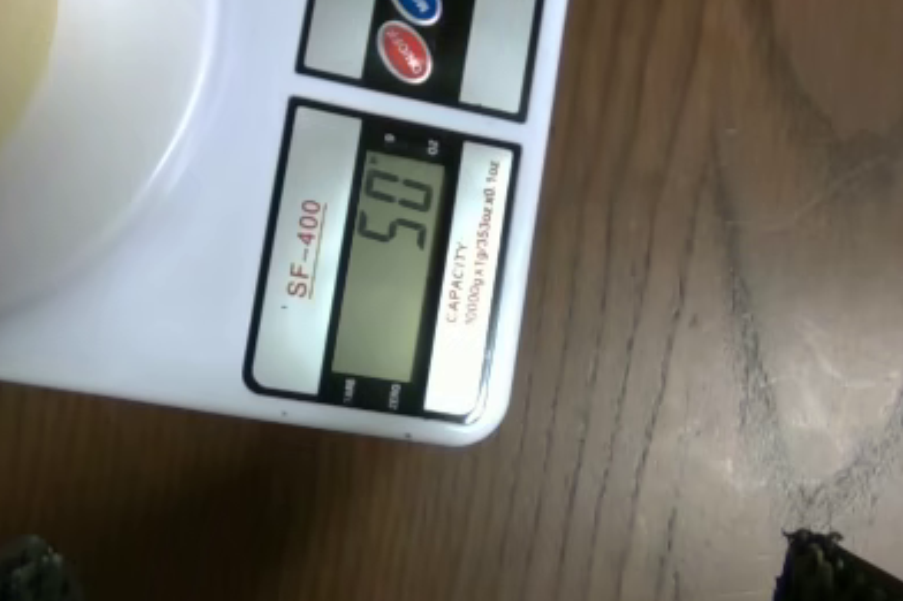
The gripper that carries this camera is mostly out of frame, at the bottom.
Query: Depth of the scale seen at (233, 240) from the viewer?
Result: 0.167m
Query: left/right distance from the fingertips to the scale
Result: left 0.043m
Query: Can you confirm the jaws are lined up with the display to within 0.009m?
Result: nope
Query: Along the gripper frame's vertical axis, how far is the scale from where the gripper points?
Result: up 0.015m
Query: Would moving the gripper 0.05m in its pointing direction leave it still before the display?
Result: yep
